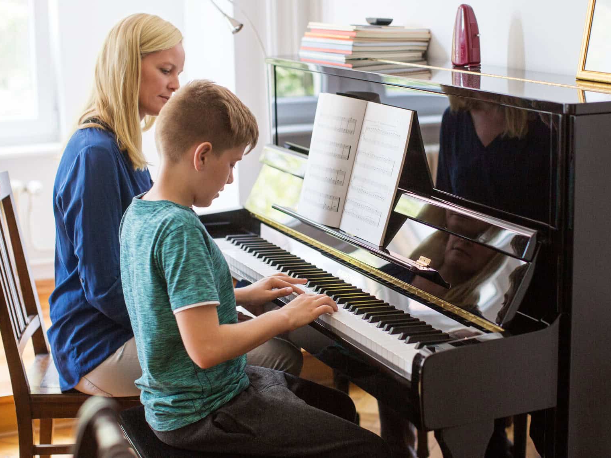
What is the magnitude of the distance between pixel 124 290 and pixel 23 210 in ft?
8.81

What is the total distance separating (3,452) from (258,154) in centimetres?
152

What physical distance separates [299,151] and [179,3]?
6.79 ft

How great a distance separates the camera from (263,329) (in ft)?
4.62

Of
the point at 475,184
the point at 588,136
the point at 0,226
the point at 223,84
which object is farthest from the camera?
the point at 223,84

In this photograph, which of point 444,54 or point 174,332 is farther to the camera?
point 444,54

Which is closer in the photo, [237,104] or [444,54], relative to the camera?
[237,104]

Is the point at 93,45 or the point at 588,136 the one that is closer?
the point at 588,136

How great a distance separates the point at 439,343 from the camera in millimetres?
1387

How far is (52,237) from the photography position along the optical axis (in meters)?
4.01

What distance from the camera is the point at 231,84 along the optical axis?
3203mm

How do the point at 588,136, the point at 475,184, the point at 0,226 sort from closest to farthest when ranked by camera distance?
the point at 588,136 → the point at 475,184 → the point at 0,226

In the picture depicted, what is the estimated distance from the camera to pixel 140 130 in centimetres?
192

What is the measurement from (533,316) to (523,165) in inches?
11.5

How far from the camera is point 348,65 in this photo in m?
2.03

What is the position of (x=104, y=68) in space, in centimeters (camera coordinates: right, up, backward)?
(-50, 40, -188)

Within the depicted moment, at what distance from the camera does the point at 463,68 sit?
189cm

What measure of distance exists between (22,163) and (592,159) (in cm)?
329

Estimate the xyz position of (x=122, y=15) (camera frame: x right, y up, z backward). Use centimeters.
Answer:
(-94, 110, -391)

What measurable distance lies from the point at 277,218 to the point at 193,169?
2.58ft

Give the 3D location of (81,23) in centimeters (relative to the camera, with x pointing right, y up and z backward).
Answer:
(-113, 104, -383)

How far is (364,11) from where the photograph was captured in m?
2.65

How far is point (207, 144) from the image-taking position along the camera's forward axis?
1380mm
